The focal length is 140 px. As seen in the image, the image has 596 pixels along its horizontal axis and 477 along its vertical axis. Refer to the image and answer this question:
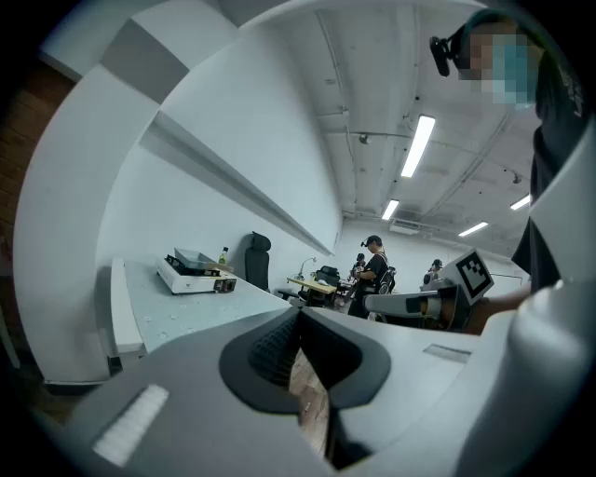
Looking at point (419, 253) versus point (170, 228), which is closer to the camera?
point (170, 228)

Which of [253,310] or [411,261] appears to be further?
[411,261]

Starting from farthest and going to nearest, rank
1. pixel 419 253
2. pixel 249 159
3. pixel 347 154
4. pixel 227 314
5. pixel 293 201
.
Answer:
1. pixel 419 253
2. pixel 347 154
3. pixel 293 201
4. pixel 249 159
5. pixel 227 314

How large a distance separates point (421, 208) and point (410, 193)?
719 mm

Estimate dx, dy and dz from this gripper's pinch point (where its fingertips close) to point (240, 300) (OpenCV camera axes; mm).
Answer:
(-276, 243, 509)

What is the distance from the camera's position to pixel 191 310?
37.5cm

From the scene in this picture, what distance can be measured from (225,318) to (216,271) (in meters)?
0.263

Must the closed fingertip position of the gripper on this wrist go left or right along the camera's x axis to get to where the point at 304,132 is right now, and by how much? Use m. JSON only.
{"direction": "right", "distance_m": 0.091}

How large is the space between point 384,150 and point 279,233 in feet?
7.170

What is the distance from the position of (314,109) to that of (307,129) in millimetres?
420

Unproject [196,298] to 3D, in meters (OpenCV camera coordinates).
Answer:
(-0.394, 0.234, 0.459)

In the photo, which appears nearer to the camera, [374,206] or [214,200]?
[214,200]

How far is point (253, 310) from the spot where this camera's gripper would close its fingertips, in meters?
0.561

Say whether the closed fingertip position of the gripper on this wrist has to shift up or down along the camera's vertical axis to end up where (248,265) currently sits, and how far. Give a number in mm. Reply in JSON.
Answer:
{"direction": "down", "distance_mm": 161}

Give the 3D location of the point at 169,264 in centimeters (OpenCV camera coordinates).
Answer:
(-55.8, 11.0, 48.6)

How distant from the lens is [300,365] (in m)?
1.090

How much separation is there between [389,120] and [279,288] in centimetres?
285.7

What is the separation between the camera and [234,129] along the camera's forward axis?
2.314 feet

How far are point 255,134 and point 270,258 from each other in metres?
1.242

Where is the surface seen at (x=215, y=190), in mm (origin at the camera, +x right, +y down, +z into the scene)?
(-561, -336, 869)

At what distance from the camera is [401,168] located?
81.61 inches

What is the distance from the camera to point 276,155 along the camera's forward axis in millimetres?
1113

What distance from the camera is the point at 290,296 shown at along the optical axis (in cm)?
161.2

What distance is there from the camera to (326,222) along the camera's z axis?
2.797 metres

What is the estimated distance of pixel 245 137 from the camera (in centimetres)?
79.6

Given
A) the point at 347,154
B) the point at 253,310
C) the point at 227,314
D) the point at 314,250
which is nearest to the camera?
the point at 227,314

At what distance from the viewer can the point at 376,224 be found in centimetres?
420.1
